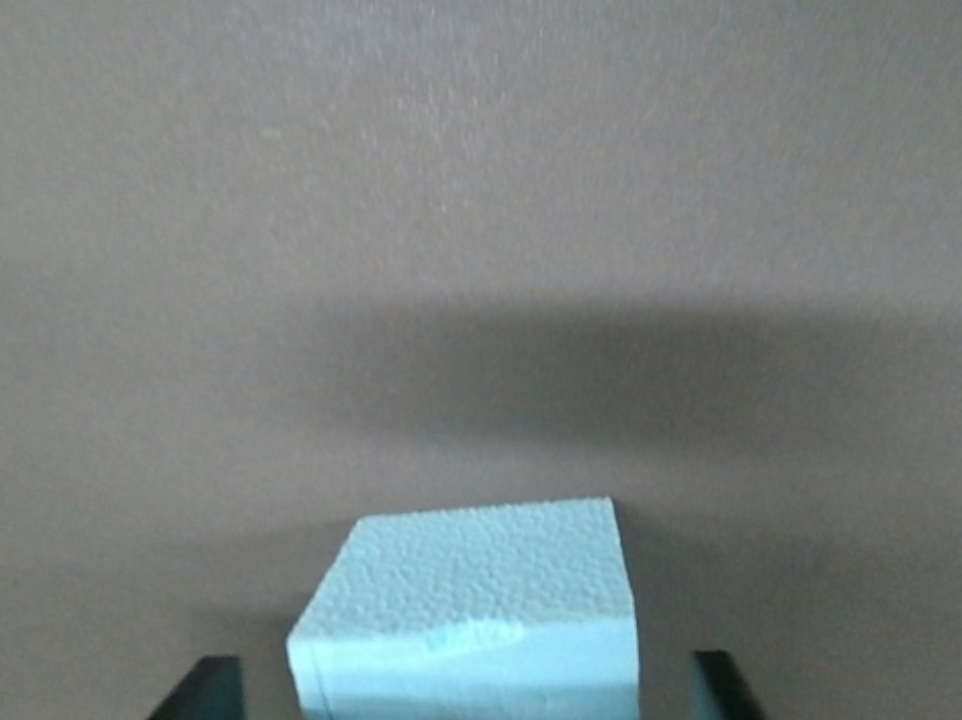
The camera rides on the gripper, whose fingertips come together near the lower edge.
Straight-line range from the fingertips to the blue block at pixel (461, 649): 43 millimeters.
